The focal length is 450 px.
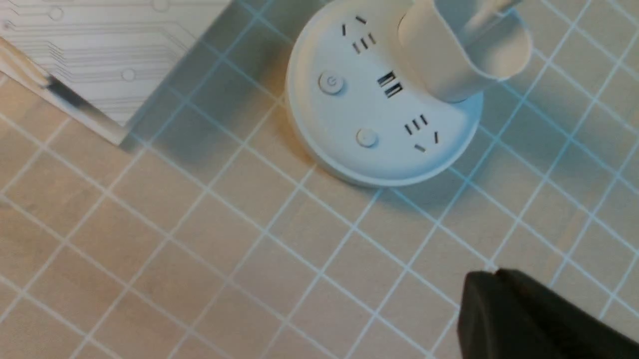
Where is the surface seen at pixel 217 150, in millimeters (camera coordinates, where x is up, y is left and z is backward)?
(25, 74, -301)

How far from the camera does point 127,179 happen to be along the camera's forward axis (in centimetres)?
29.0

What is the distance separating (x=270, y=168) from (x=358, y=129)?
0.066 metres

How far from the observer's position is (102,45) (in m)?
0.257

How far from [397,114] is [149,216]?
0.172 metres

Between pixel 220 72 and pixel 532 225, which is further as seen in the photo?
pixel 532 225

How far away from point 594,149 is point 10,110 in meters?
0.407

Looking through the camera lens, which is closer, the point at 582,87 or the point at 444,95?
the point at 444,95

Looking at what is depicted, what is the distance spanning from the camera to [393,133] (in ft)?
0.956

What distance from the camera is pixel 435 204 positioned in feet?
1.067

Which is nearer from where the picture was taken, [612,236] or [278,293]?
[278,293]

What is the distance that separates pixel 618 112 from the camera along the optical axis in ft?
1.171

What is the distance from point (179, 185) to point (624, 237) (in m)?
0.331

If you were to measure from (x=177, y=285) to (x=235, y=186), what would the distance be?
7.3cm

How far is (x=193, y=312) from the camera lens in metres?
0.292

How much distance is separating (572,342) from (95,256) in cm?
27.6

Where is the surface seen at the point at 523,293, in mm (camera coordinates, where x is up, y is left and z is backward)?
(-23, -41, -97)

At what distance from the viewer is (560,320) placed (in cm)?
8.9

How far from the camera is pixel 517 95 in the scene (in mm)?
343

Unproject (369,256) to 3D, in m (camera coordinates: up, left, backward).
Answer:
(-0.048, -0.028, -0.315)

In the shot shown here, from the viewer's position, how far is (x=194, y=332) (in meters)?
0.292
